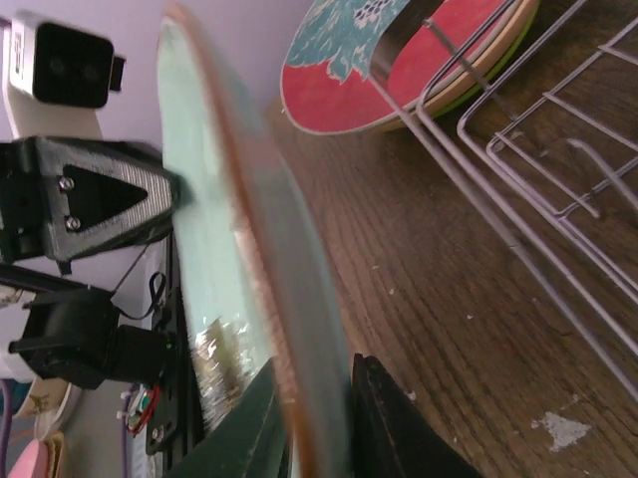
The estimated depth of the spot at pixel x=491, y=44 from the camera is 0.223 m.
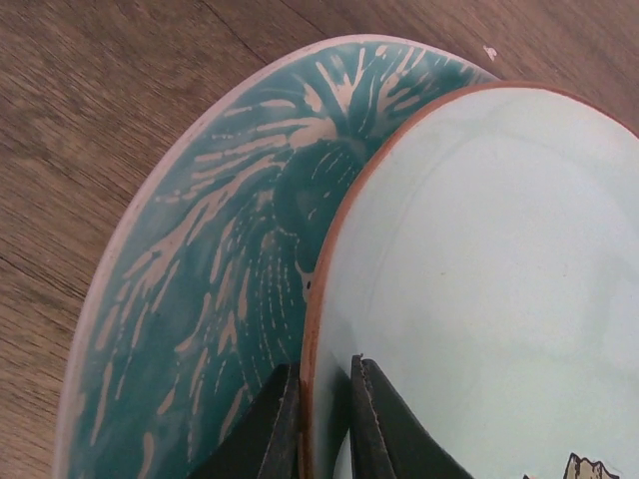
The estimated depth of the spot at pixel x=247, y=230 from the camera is 0.098 m.
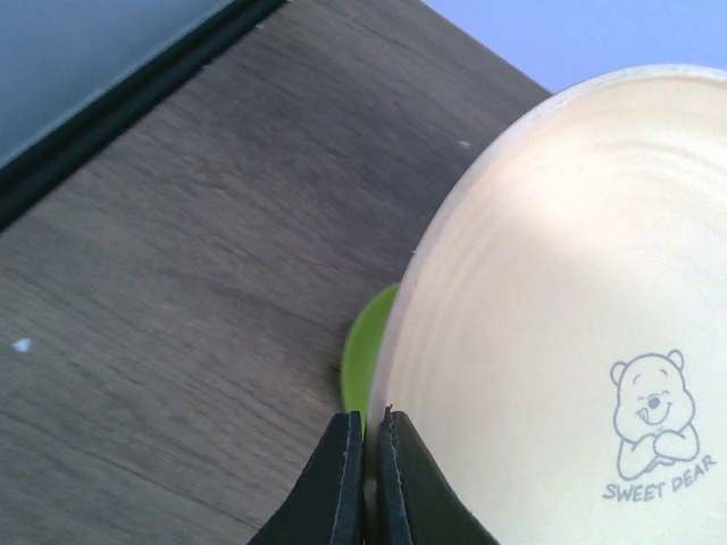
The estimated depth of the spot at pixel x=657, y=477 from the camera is 0.136 m.
